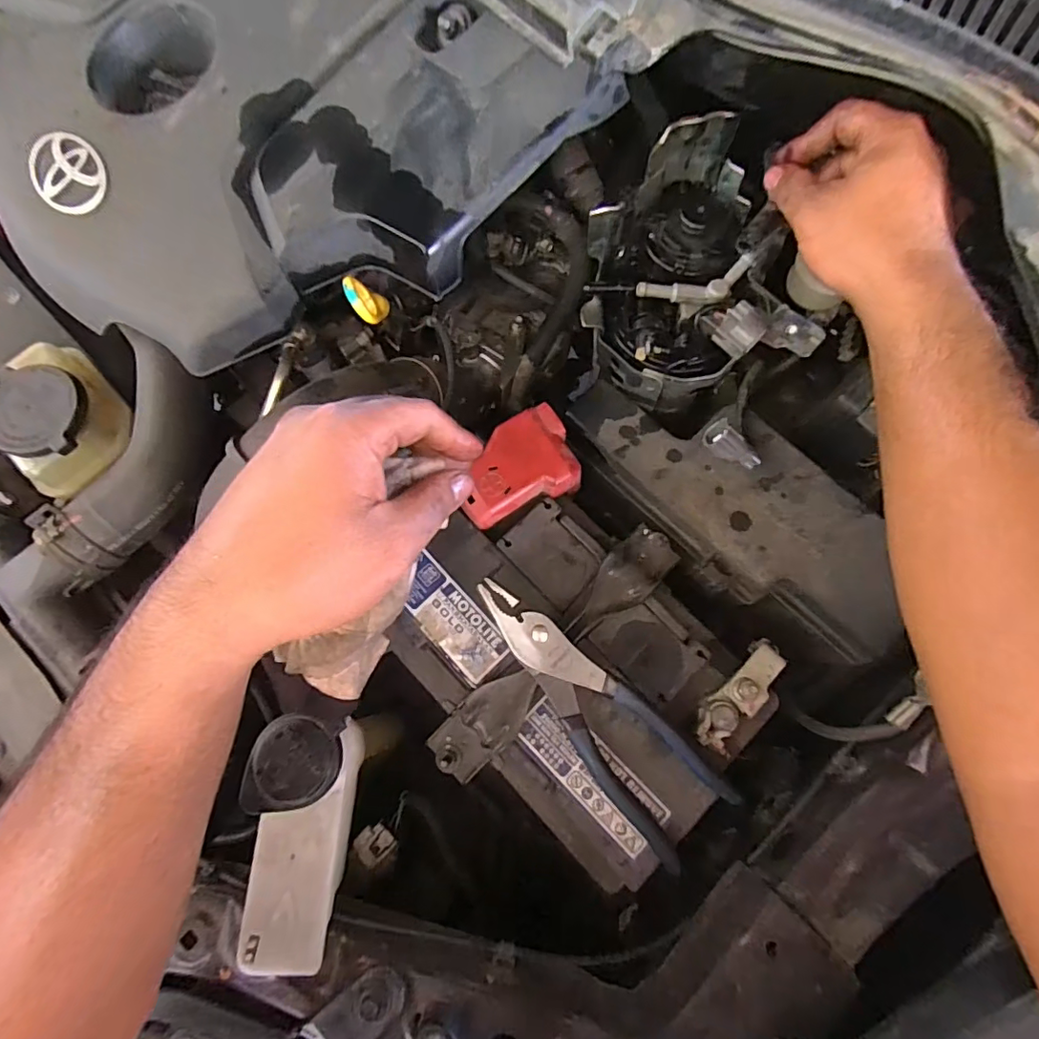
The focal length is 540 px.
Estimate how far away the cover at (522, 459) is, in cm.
38.6
